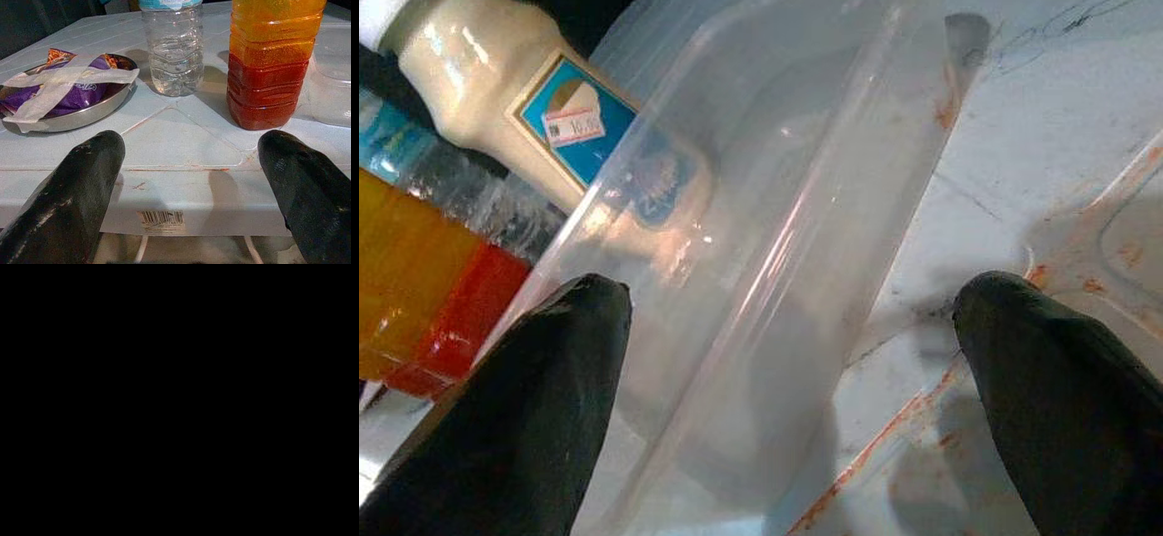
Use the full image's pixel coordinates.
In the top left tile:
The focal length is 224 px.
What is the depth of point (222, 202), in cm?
14.5
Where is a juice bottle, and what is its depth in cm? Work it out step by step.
Pixel: (271, 61)
Edges: (228, 61), (307, 65)
Apparent size = √((307 - 228)² + (65 - 61)²) = 79 px
Actual size ≈ 5.9 cm
Distance = focal length × actual size / apparent size = 224 × 5.9 / 79 = 16.7 cm
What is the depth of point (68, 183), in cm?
6.2
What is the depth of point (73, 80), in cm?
23.5
